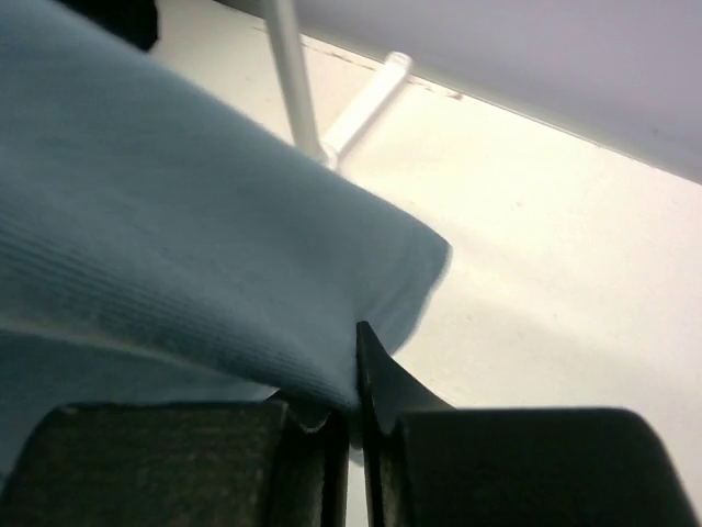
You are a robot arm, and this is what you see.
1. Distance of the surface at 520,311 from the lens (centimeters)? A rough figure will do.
41 centimeters.
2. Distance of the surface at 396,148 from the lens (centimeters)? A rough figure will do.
49 centimeters.
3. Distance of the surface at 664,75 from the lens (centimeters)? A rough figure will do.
43 centimeters.
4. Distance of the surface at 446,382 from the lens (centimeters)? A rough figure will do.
39 centimeters.
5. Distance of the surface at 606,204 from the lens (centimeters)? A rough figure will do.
46 centimeters.
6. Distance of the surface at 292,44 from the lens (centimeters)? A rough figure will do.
31 centimeters.
